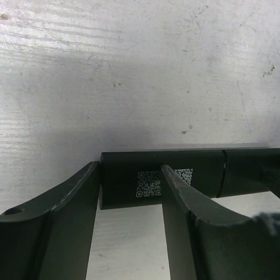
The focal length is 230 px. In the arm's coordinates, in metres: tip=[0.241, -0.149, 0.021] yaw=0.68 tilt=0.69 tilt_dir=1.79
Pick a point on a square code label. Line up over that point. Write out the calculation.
Square code label: pixel (149, 183)
Spot straight below the gripper: (130, 169)
Error right in the image ≈ 0.012 m
Error up in the image ≈ -0.009 m
Image right, in the arm's axes = (cos(yaw), sin(yaw)) = (cos(0.68), sin(0.68)) = (0.778, 0.629)
Image up, in the arm's axes = (-sin(yaw), cos(yaw)) = (-0.629, 0.778)
Move = error right · image right + error up · image up = 0.012 · (0.778, 0.629) + (-0.009) · (-0.629, 0.778) = (0.015, 0.001) m
New position = tip + move = (0.241, -0.149) + (0.015, 0.001) = (0.256, -0.148) m
Distance to move = √(0.015² + 0.001²) = 0.015 m
Lined up already (within 0.02 m)? 0.015 < 0.02, so yes
